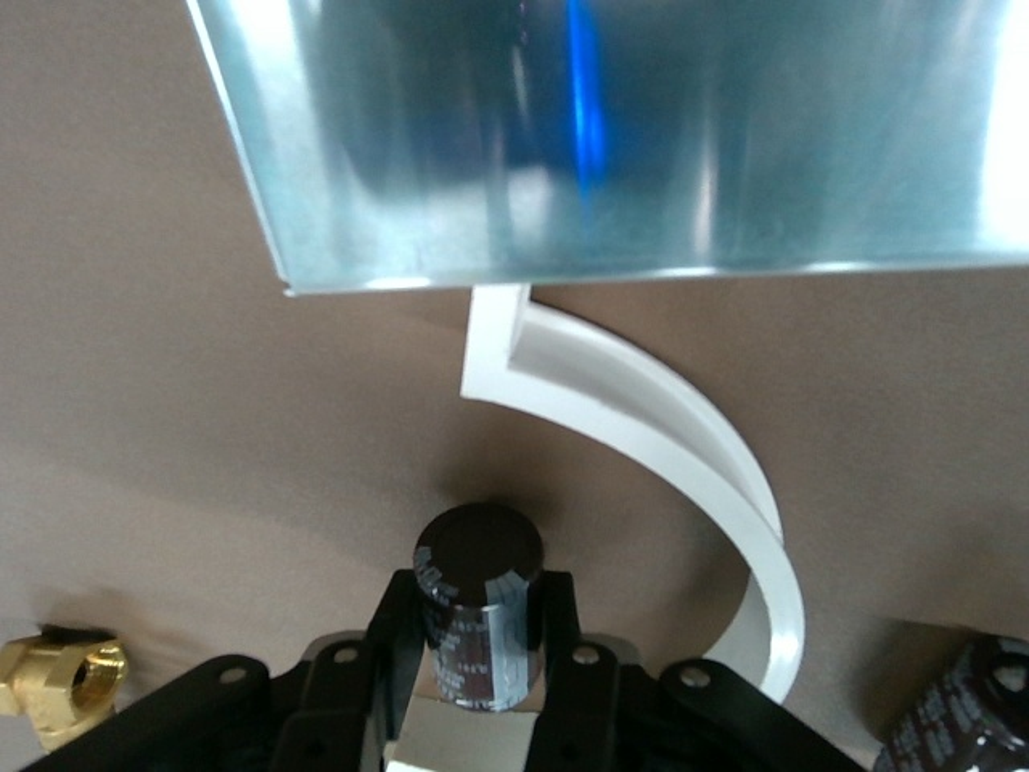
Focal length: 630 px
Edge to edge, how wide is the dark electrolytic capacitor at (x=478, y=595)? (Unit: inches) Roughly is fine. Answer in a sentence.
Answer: The physical width of the dark electrolytic capacitor at (x=478, y=595) comes out to 1 in.
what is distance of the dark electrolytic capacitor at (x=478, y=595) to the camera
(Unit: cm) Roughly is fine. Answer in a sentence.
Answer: The dark electrolytic capacitor at (x=478, y=595) lies at roughly 13 cm from the camera.
